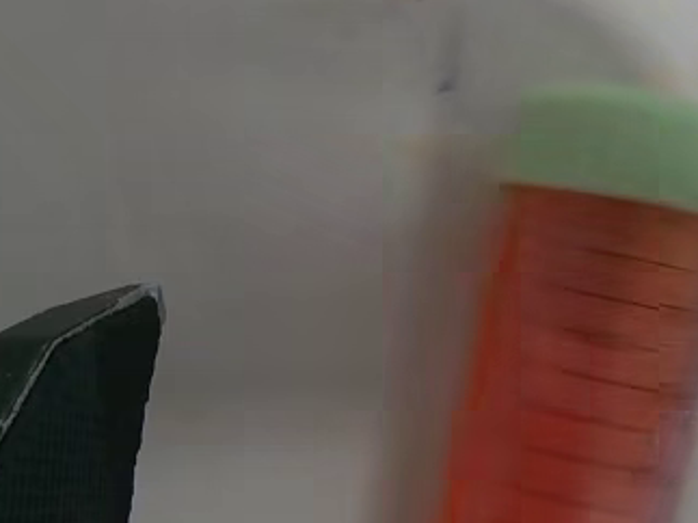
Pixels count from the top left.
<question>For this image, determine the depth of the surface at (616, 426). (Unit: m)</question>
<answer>That's 0.103 m.</answer>
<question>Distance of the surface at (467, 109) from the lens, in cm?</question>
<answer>I'd estimate 11.4 cm.</answer>
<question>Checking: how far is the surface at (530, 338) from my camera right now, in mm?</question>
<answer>Depth: 106 mm.</answer>
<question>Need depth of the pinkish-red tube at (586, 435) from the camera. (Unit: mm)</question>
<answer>103 mm.</answer>
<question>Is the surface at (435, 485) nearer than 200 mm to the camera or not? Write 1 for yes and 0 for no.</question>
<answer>1</answer>
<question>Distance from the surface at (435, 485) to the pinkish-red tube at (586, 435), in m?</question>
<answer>About 0.024 m apart.</answer>
